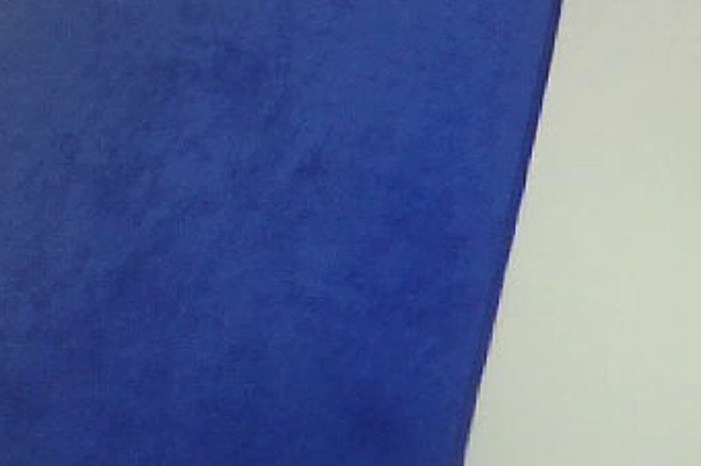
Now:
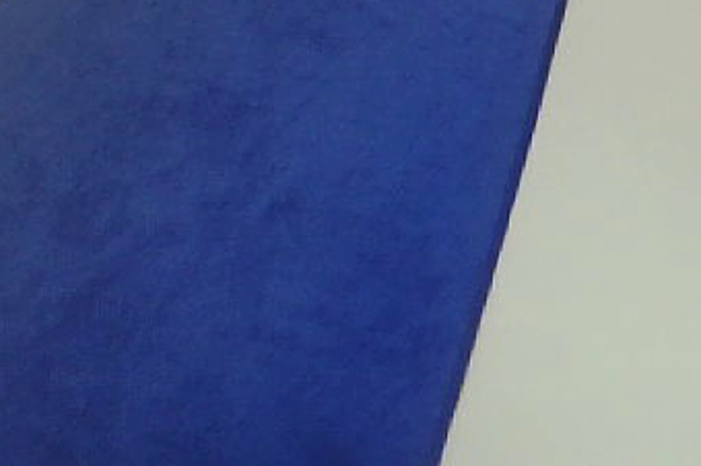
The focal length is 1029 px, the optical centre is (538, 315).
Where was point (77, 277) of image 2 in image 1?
[120, 250]
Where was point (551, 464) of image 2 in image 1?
[576, 416]
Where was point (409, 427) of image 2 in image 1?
[441, 386]
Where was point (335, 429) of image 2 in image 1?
[372, 390]
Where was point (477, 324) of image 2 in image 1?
[500, 281]
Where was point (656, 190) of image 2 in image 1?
[670, 135]
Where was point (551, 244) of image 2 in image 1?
[568, 196]
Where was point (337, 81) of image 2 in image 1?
[352, 35]
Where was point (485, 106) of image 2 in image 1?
[499, 54]
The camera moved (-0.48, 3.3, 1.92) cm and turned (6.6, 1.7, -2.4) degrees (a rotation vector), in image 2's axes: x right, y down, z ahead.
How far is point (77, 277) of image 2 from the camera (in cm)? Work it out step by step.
Same point in image 1: (120, 250)
Lens distortion: small
Corrected for the turn = (120, 250) rotated by (-6.6, -1.7, 2.4) degrees = (85, 350)
Parallax in y = 350 − 277 = 73 px
Pixels from centre = 350 − 315 = 35 px
Depth = (focal length × move down − pixels from centre × move ahead) ÷ parallax = (1029 × 3.3 − 35 × 1.92) ÷ 73 = (3395.7 − 67.2) ÷ 73 = 3328.5 ÷ 73 = 45.6 cm
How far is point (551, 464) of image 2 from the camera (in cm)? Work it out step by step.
Same point in image 1: (576, 416)
Lens distortion: small
Corrected for the turn = (576, 416) rotated by (-6.6, -1.7, 2.4) degrees = (539, 538)
Parallax in y = 538 − 464 = 74 px
Pixels from centre = 538 − 315 = 223 px
Depth = (focal length × move down − pixels from centre × move ahead) ÷ parallax = (1029 × 3.3 − 223 × 1.92) ÷ 74 = (3395.7 − 428.16) ÷ 74 = 2967.54 ÷ 74 = 40.1 cm
